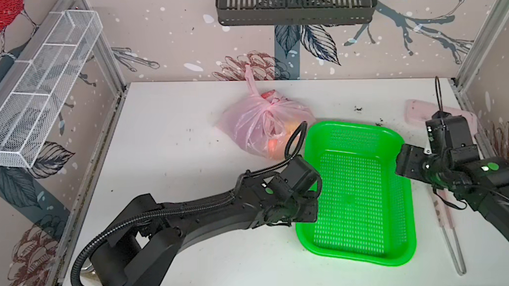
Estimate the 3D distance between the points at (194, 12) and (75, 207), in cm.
65.8
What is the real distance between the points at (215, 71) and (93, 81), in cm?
39.2
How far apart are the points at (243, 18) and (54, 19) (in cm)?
47.2
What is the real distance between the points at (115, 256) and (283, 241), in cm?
50.1
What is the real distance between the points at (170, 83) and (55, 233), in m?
0.582
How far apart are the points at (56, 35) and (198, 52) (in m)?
0.421
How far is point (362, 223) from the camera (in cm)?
91.0
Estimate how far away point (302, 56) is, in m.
1.227
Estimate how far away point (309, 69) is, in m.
1.270
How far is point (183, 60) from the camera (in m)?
1.227
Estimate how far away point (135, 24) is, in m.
1.123
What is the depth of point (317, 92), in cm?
126.0
